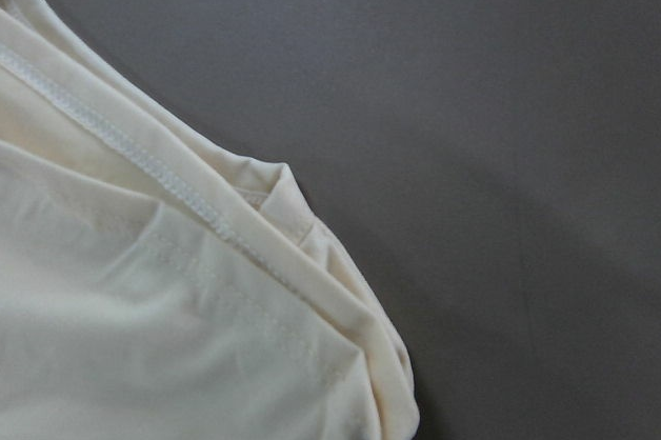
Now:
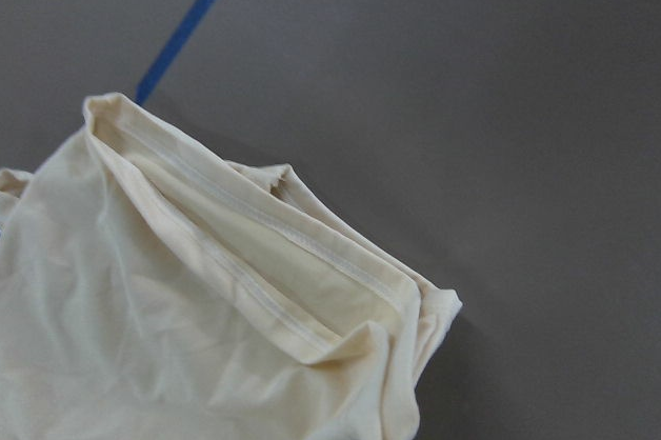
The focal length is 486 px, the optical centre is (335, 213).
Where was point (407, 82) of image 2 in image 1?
out of view
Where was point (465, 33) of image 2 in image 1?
out of view
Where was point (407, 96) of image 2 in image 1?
out of view
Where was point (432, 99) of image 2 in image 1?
out of view
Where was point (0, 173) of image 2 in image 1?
out of view
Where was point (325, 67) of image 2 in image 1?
out of view
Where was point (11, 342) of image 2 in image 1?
out of view
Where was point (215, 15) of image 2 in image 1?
out of view
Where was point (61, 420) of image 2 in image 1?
out of view
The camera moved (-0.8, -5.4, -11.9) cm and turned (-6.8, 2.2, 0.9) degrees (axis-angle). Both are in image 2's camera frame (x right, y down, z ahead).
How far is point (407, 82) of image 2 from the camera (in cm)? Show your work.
Same point in image 1: out of view, so can't triangulate
Depth by eye ≈ 28.0 cm
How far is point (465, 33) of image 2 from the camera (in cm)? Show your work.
Same point in image 1: out of view, so can't triangulate
Depth by eye ≈ 27.3 cm
